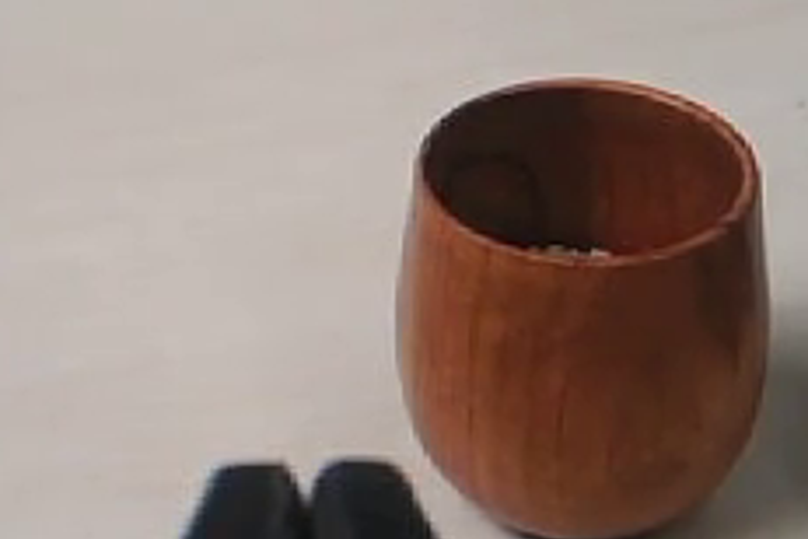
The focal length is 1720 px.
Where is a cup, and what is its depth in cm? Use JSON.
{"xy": [582, 264], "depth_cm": 31.1}
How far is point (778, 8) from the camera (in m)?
0.556
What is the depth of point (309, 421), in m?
0.400
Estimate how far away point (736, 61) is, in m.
0.530
